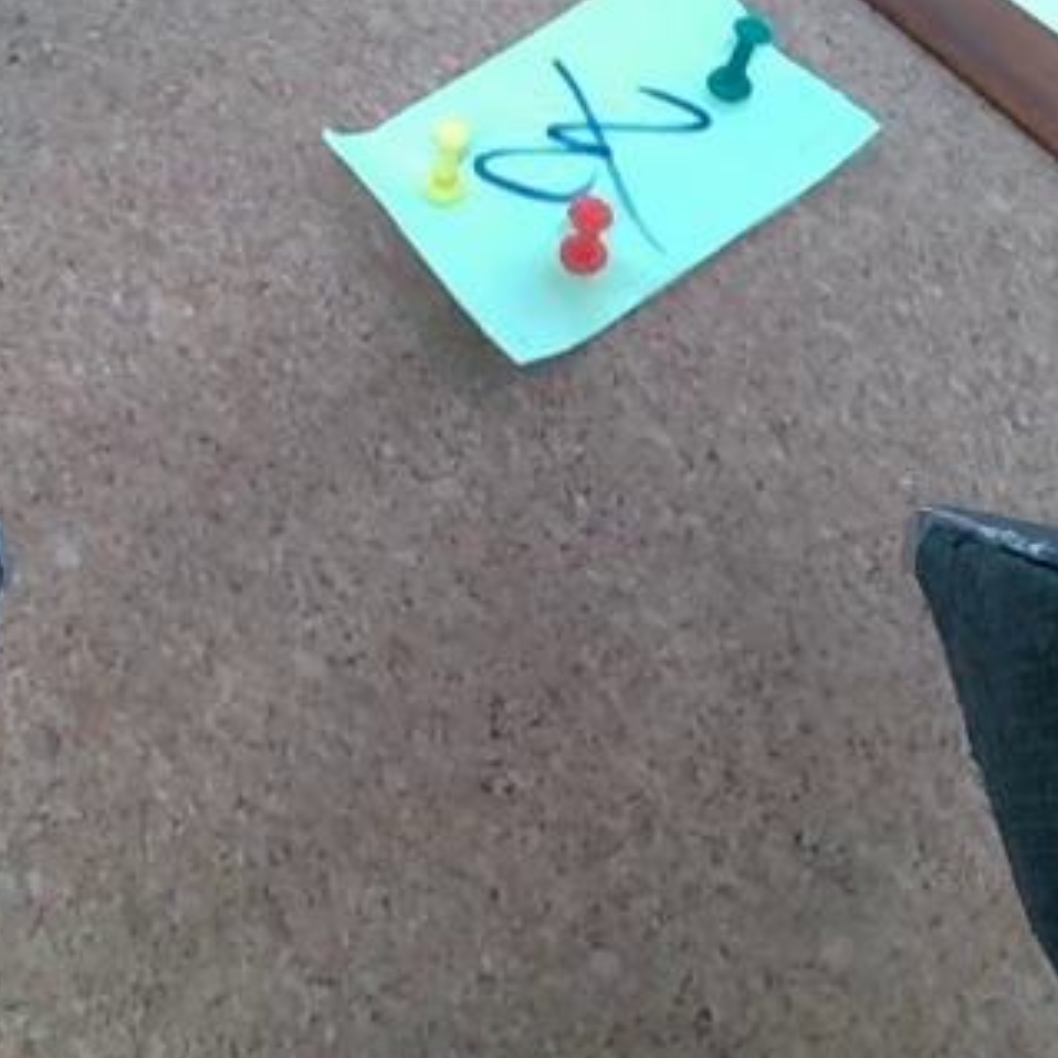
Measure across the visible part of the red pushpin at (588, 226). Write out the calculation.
Physical size ≈ 1.3 cm
Edges: (581, 273), (594, 194)
Size in the image = √((594 - 581)² + (273 - 194)²) = 80 px
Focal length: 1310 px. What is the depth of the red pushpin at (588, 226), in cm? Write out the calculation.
Depth = focal length · physical size / size in the image = 1310 · 1.3 / 80 = 21.3 cm
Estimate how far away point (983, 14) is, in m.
0.23
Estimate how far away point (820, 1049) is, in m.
0.16
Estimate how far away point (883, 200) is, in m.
0.22
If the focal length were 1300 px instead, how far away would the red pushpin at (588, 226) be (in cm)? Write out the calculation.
Depth = focal length · physical size / size in the image = 1300 · 1.3 / 80 = 21.1 cm
